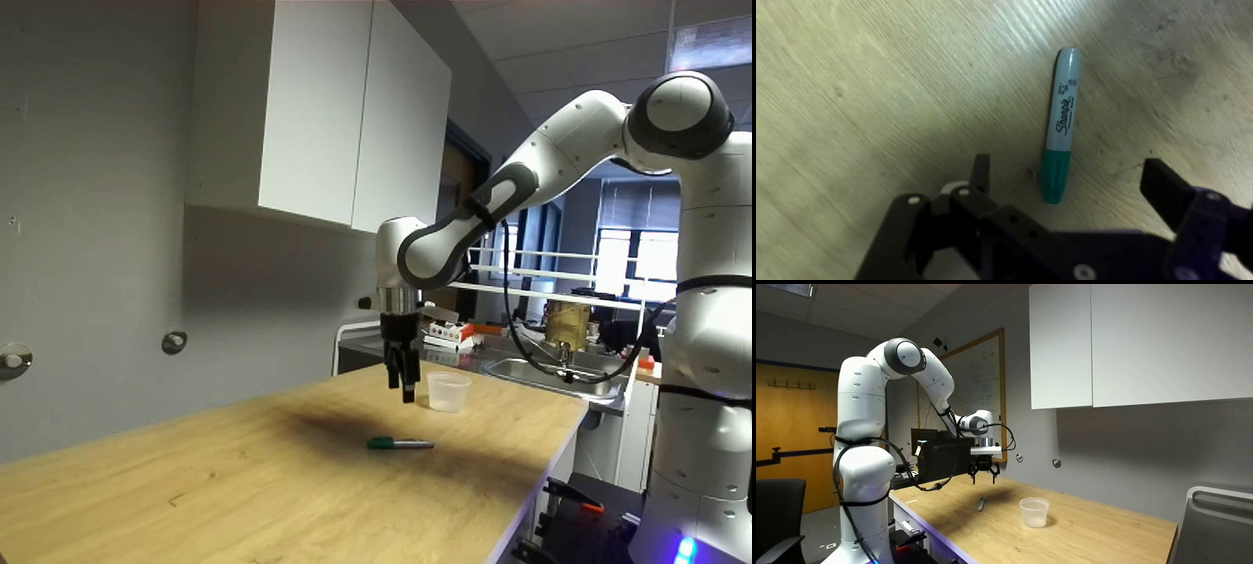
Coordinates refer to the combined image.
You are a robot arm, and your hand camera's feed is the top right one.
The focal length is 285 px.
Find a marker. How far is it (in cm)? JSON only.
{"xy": [1060, 125], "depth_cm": 23.7}
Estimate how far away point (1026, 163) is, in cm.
25.8
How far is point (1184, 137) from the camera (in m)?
0.256
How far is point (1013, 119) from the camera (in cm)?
24.9
